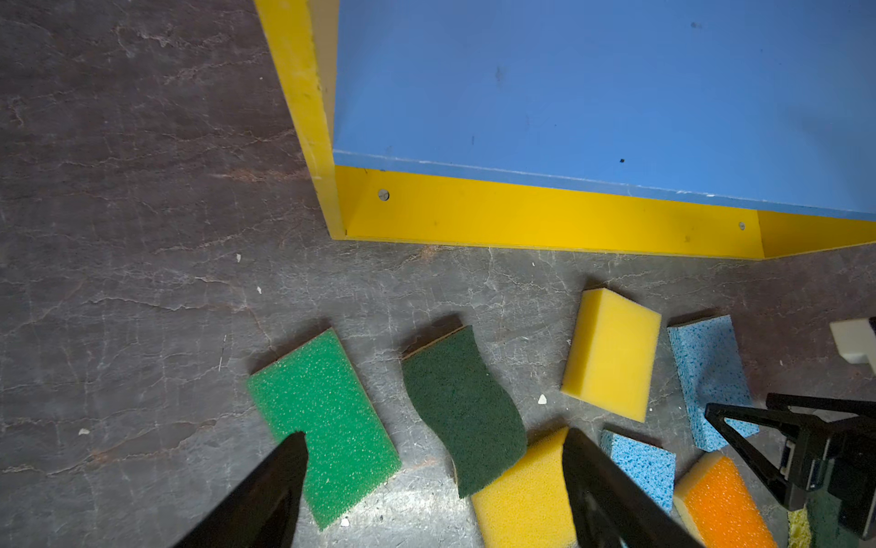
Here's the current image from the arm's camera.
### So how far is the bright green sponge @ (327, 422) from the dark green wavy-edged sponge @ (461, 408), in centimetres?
10.2 cm

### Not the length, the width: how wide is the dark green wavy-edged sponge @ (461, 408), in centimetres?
6.8 cm

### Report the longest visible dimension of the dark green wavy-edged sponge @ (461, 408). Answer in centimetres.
11.3 cm

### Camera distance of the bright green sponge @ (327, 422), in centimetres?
22.7 cm

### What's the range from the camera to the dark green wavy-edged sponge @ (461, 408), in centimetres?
24.6 cm

